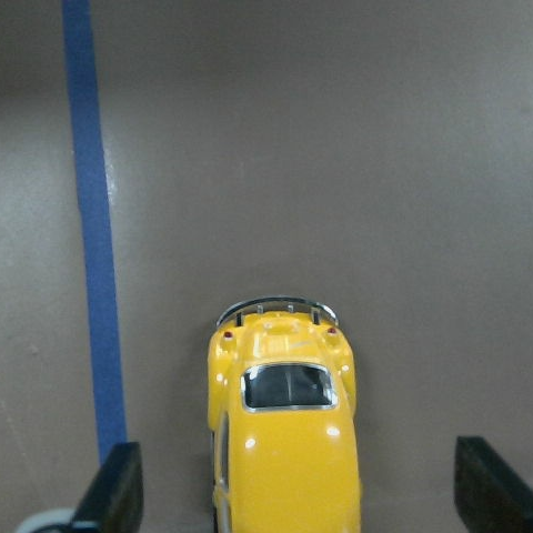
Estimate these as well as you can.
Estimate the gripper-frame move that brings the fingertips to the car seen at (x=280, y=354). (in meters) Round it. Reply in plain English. Shift 0.00 metres to the left, 0.03 metres up and 0.00 metres back.
